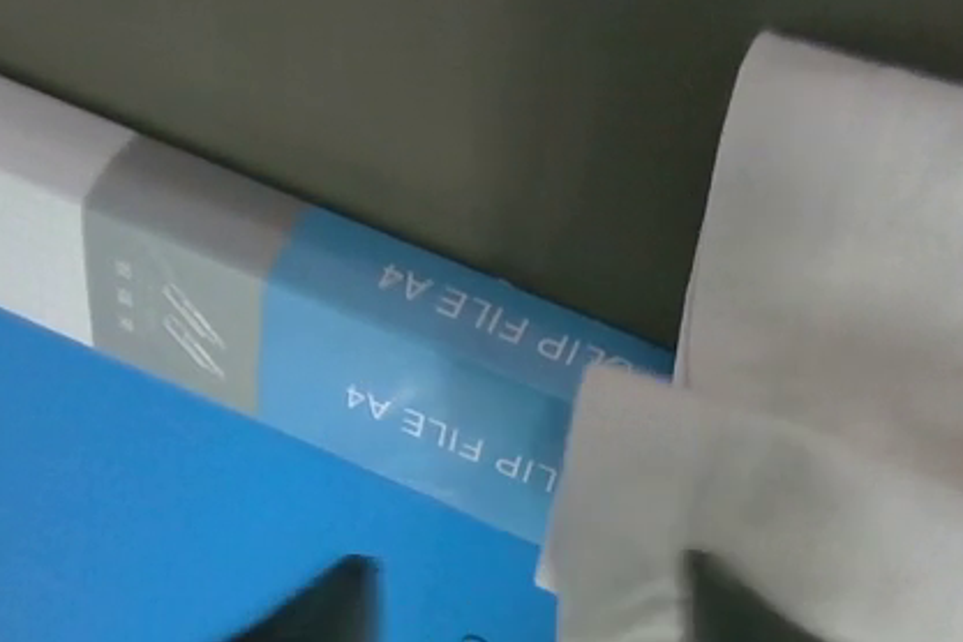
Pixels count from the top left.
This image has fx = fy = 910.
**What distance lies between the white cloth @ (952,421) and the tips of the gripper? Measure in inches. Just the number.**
2.9

